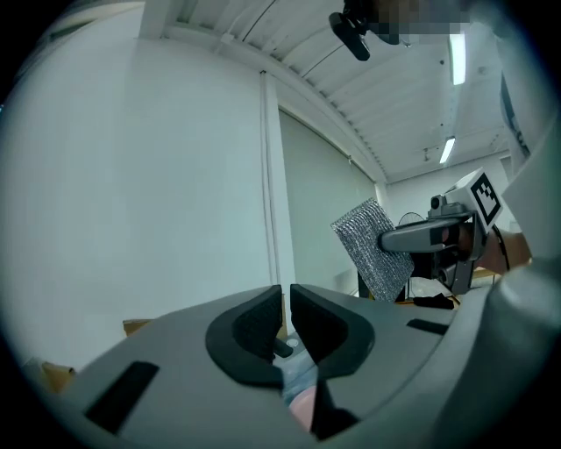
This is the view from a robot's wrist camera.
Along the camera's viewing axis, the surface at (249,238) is 51.7cm out.
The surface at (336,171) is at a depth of 150.4cm.
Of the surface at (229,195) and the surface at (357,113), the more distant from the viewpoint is the surface at (357,113).
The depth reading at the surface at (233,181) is 51.3cm.
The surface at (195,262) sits 37.4cm from the camera.
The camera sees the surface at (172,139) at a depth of 36.2cm.
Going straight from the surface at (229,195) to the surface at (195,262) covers 27.2cm.
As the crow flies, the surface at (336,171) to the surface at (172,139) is 160.2cm.
